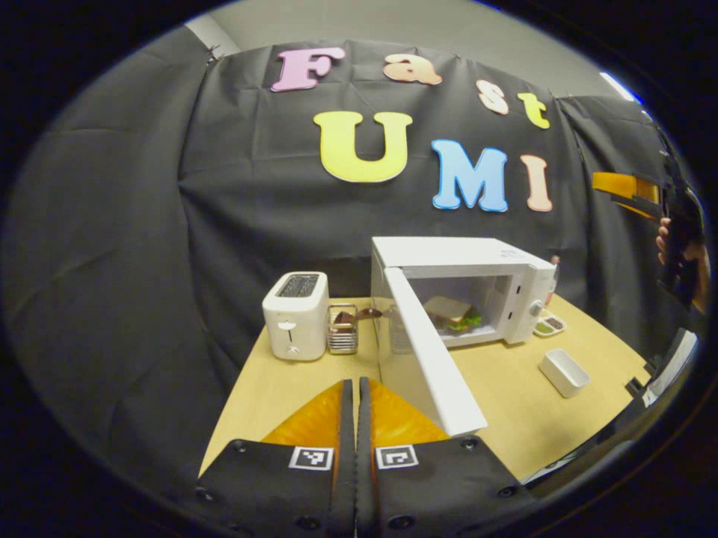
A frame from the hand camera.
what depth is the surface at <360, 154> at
0.760 metres from the camera.
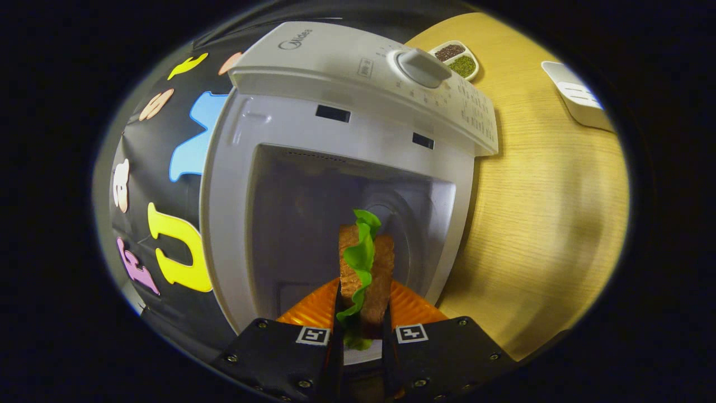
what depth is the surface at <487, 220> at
0.166 metres from the camera.
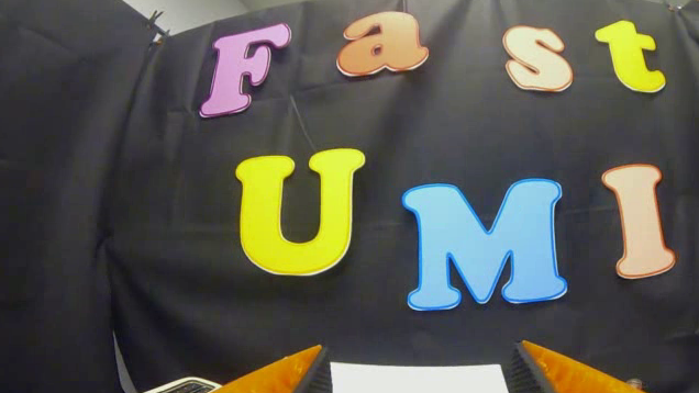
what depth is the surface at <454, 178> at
0.758 metres from the camera.
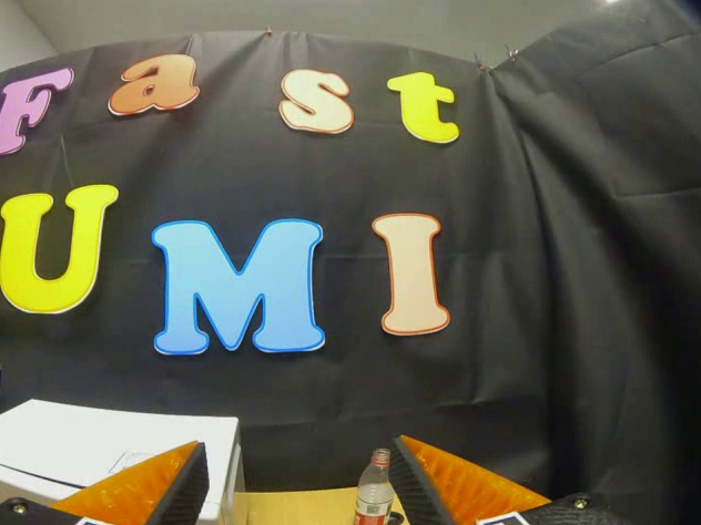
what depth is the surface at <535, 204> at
0.865 metres from the camera.
